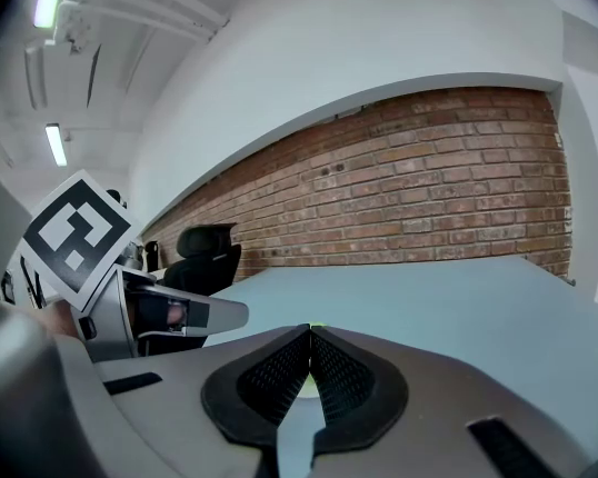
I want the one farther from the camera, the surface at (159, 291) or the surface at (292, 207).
the surface at (292, 207)
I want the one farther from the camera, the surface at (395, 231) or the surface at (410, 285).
the surface at (395, 231)
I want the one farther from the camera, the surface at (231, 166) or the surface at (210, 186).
the surface at (210, 186)
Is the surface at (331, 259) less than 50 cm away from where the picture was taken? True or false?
false
